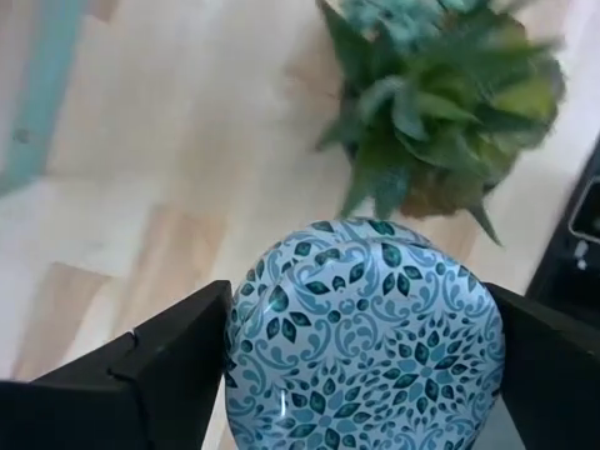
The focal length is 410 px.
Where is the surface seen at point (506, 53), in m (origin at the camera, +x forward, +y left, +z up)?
(0.162, -0.085, 0.071)

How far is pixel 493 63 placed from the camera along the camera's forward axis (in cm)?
16.1

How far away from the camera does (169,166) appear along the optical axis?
22.0 centimetres

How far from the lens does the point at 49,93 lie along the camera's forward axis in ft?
0.656

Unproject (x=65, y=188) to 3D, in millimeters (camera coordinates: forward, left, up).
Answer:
(212, 120, 19)

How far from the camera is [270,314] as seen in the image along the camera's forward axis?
0.077 m

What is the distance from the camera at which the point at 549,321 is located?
7.7 cm

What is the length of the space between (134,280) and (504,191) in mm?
241

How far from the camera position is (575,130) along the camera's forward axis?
0.268 metres

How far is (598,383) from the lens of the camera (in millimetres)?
62

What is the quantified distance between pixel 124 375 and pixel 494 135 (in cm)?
16.7

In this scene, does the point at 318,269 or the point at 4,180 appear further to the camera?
the point at 4,180

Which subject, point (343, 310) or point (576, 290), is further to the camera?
point (576, 290)

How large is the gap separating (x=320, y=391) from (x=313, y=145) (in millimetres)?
174

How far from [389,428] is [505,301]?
38 millimetres

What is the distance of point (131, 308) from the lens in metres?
0.235

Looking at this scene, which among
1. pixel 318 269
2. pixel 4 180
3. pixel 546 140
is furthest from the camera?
pixel 546 140
